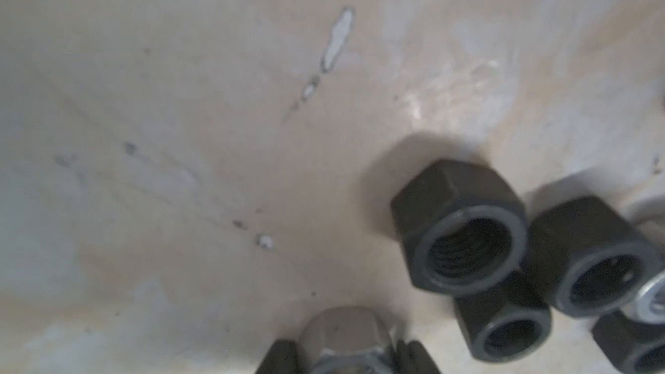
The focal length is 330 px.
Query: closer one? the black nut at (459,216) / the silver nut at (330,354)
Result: black nut
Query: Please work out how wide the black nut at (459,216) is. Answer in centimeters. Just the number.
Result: 2.2
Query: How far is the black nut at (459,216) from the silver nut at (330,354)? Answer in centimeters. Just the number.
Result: 4.7
